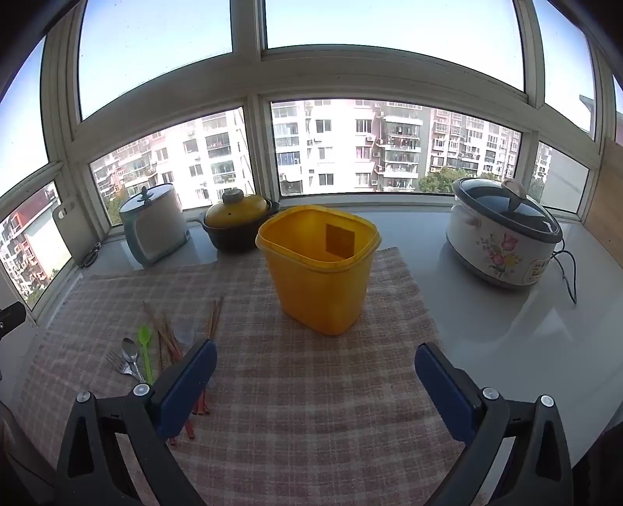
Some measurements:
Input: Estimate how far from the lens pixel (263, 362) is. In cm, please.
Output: 30.5 cm
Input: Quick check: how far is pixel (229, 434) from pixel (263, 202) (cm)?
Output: 45.2 cm
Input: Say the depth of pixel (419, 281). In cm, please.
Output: 41.1 cm
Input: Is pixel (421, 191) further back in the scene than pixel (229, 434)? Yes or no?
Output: Yes
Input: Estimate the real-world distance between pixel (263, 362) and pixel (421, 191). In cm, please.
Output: 65.9 cm
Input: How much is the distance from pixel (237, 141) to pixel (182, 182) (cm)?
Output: 21.9 cm
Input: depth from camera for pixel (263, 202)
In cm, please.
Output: 51.2 cm
